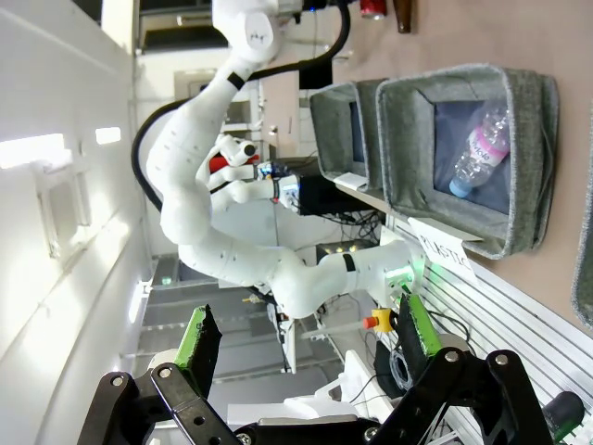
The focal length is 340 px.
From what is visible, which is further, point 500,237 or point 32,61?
point 32,61

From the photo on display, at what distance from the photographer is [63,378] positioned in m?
1.84

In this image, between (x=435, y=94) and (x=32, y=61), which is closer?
(x=435, y=94)

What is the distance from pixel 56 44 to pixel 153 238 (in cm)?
369.5

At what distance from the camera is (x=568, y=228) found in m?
0.31

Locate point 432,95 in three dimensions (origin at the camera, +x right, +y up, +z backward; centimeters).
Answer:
(22.9, 22.4, -50.8)

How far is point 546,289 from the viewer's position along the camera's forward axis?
346 millimetres

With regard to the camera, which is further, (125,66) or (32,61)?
(125,66)

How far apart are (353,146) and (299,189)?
939 millimetres

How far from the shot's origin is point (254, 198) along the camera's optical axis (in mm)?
1938

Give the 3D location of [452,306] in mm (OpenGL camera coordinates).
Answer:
(377, -188, -743)

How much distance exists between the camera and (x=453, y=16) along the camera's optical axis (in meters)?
0.43

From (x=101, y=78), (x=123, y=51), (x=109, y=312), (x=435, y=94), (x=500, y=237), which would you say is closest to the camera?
(x=500, y=237)

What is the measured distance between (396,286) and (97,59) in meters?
4.21

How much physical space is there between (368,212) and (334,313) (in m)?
1.23

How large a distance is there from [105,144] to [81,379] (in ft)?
8.99

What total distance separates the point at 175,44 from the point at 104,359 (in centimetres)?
495.0

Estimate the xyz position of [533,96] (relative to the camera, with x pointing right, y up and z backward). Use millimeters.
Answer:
(257, 143, -282)

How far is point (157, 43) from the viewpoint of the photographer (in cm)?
482.4

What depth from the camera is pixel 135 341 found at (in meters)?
3.50

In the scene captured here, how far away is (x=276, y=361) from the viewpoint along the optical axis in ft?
11.15

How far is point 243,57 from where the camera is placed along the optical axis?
2.000ft

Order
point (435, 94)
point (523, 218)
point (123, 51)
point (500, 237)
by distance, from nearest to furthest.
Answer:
point (523, 218) < point (500, 237) < point (435, 94) < point (123, 51)
